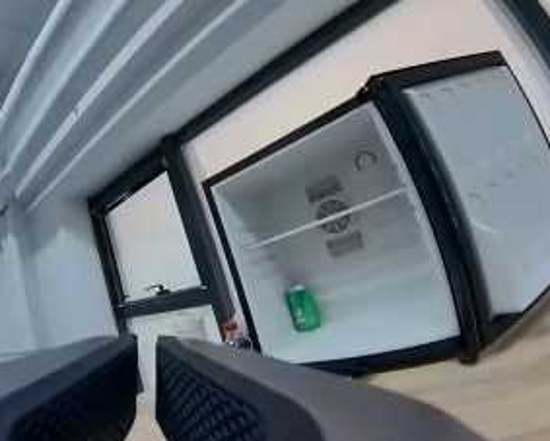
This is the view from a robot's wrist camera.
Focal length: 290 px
Operator: Depth estimate for the surface at x=47, y=16, please. Report lengths in centimeters.
Robot: 135
Operator: Depth estimate for the surface at x=218, y=298, please. Report lengths in centimeters.
Robot: 141
Operator: Depth estimate for the surface at x=313, y=63, please. Report lengths in centimeters.
Robot: 125
Operator: Depth estimate for the surface at x=65, y=98, please. Report lengths in centimeters.
Robot: 105
